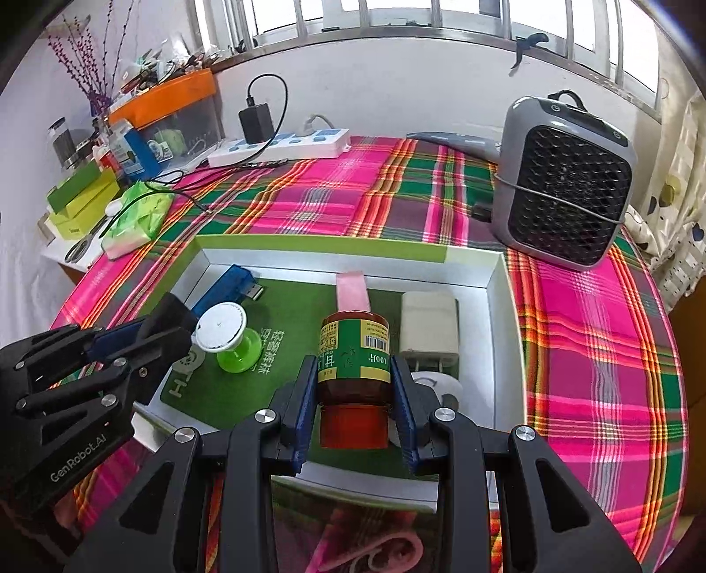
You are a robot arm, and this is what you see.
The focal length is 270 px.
Question: What's the camera's distance to the brown bottle located at (355, 357)?
Answer: 4.0 in.

Question: Judging by depth only, is the open box located at (497, 282) nearer to the viewer than the surface at (174, 204)? Return a boolean.
Answer: True

Question: whats closer to the camera the surface at (462, 345) or the surface at (309, 89)
Answer: The surface at (462, 345).

Question: Estimate the camera's range to the surface at (149, 275).
Answer: 9.3 in.

